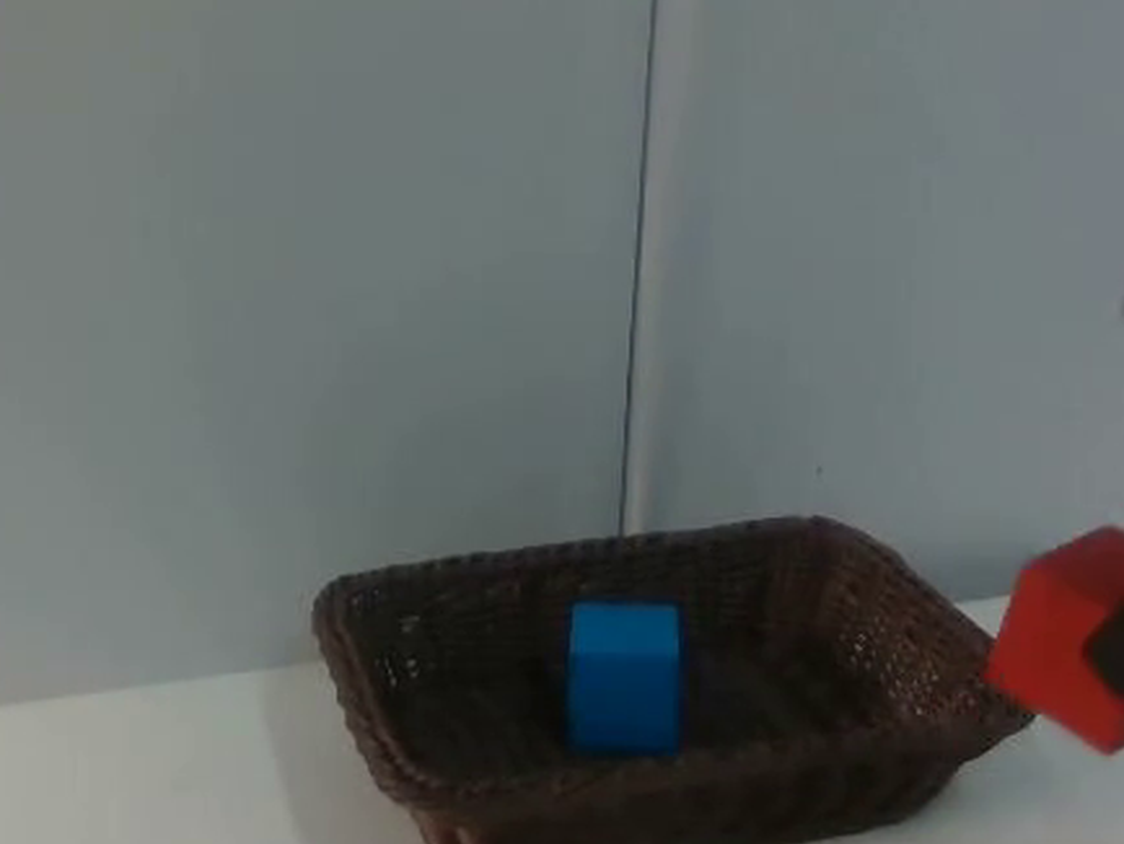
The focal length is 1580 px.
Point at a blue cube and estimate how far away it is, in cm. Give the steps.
Pixel: (622, 643)
Endpoints: (568, 678), (679, 678)
Size in pixels = 679 − 568 = 111 px
Real size ≈ 4.9 cm
Distance from the camera = focal length × real size / size in pixels = 1580 × 4.9 / 111 = 69.7 cm
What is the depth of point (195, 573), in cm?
79.1
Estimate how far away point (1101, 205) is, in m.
0.81
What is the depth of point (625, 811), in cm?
65.1
